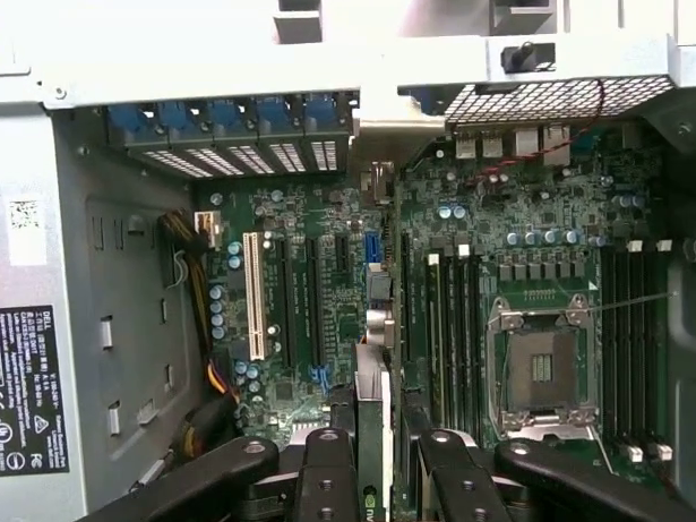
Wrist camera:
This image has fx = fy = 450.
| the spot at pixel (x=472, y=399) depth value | 312mm |
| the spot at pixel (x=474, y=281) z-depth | 307mm |
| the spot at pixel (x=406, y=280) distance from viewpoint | 309mm |
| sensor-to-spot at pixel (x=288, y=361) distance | 306mm |
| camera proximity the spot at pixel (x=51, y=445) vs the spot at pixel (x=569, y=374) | the spot at pixel (x=51, y=445) |
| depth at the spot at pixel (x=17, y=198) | 165mm |
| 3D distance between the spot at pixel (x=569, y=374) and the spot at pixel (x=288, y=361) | 199mm |
